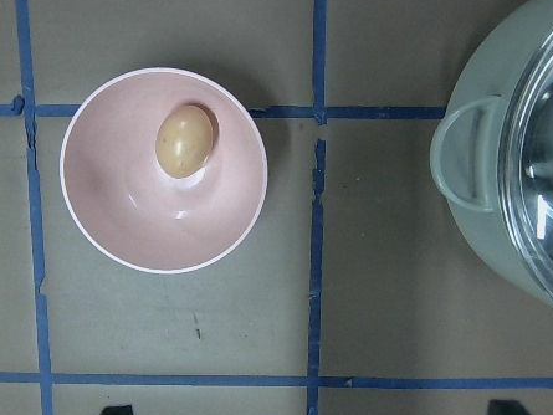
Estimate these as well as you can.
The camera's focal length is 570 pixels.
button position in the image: not visible
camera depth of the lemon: no lemon visible
